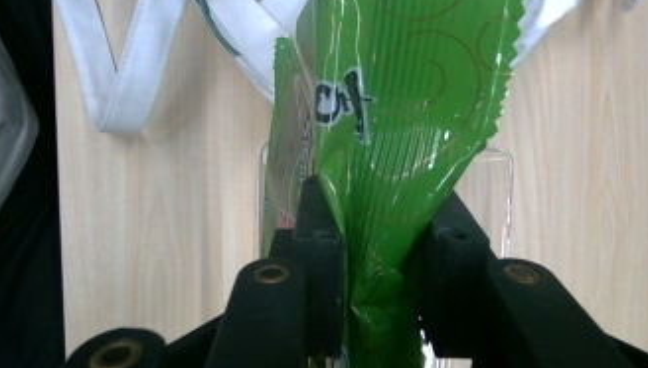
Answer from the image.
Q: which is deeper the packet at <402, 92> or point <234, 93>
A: Point <234, 93>
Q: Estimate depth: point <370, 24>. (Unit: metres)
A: 0.067 m
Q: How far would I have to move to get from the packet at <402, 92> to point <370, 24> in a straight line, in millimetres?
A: 12 mm
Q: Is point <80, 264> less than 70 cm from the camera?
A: Yes
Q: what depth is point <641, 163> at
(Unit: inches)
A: 14.4 in
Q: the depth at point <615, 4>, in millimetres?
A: 354 mm
